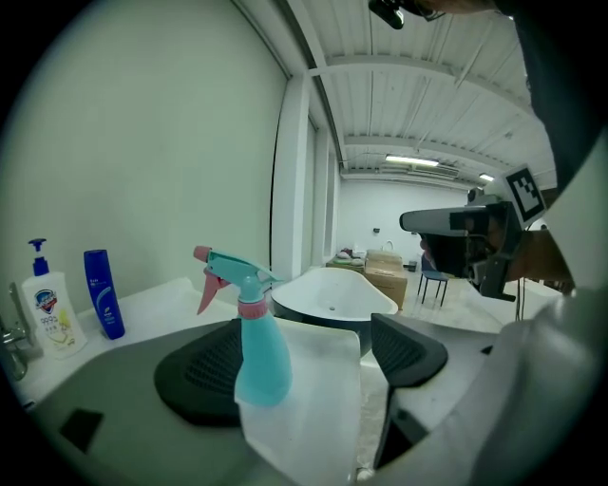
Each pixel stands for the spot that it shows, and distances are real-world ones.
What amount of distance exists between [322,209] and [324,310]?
133.4 centimetres

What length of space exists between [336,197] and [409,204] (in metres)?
2.181

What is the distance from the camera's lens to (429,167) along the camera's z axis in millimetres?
2668

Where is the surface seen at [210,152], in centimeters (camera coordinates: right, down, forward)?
(-43.2, -41.8, 51.9)

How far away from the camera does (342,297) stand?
1.476m

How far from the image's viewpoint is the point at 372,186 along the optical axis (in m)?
3.596

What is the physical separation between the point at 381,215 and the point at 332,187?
1846 mm

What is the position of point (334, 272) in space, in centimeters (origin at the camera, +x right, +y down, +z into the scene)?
(34.4, 33.8, 162.2)

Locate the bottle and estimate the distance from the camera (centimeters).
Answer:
(257, 346), 12.3 centimeters

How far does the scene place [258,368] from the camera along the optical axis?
0.390ft

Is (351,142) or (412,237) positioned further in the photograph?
(412,237)

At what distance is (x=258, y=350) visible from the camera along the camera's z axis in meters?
0.122

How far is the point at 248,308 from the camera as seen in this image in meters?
0.126

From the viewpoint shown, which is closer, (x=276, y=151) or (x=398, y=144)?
(x=276, y=151)

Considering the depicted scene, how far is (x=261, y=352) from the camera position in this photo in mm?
123

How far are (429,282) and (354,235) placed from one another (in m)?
2.189

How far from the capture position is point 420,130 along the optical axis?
1.734m

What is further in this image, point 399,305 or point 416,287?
point 416,287
